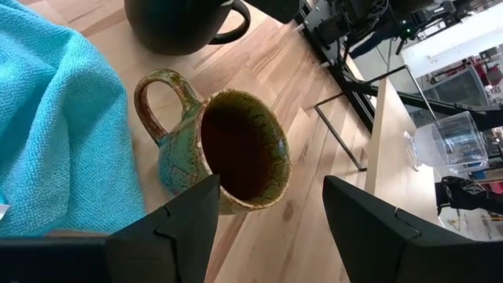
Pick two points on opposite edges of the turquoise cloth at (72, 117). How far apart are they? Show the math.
Actual span ≈ 16.4 cm
Endpoints: (72, 30), (72, 229)
Span in pixels = 229 - 30 = 199 px
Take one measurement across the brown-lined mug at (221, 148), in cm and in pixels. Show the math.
Actual span ≈ 14.3 cm
Endpoints: (145, 126), (291, 169)
Span in pixels = sqrt((291 - 145)^2 + (169 - 126)^2) = 152 px
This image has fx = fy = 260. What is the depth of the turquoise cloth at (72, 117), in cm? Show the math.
Depth = focal length * actual span / span in pixels = 260 * 16.4 / 199 = 21.4 cm
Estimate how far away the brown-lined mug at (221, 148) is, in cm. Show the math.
Depth = focal length * actual span / span in pixels = 260 * 14.3 / 152 = 24.5 cm
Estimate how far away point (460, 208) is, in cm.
74.3
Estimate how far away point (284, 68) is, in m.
0.501
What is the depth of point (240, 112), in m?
0.243
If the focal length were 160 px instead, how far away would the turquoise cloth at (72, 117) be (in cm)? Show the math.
Depth = focal length * actual span / span in pixels = 160 * 16.4 / 199 = 13.2 cm
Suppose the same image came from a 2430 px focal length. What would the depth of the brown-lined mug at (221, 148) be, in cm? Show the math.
Depth = focal length * actual span / span in pixels = 2430 * 14.3 / 152 = 228.6 cm
